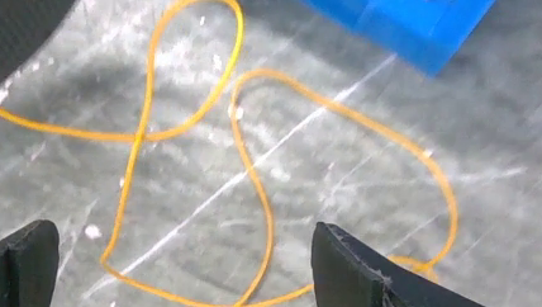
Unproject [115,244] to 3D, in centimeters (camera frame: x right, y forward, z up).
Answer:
(-7.8, 26.8, -4.5)

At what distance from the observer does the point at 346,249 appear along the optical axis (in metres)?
0.118

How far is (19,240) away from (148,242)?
0.152m

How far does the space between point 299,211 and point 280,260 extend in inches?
1.03

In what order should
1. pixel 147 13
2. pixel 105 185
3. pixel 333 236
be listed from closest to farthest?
pixel 333 236
pixel 105 185
pixel 147 13

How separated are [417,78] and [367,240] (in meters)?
0.087

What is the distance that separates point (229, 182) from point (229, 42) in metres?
0.075

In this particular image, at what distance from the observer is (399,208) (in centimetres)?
27.7

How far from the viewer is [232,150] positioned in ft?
0.921

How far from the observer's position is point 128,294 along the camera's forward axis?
262 mm

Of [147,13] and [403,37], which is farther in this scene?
[147,13]

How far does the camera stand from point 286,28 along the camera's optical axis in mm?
297

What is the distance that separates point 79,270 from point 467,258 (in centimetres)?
18.9

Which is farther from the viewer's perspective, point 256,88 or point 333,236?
point 256,88

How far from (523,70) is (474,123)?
39 millimetres

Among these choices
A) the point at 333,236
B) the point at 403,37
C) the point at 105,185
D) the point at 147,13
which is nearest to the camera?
the point at 333,236

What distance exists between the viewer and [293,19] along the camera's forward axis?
11.75 inches

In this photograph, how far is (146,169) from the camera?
277 mm

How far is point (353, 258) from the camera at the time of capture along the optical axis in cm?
11.3

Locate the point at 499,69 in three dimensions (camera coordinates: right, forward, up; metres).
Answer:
(0.115, 0.296, 0.043)

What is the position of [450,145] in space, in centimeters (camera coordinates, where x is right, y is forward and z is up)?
(8.8, 28.6, 0.4)

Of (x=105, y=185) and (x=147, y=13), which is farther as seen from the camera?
(x=147, y=13)

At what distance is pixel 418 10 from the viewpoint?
0.787 ft
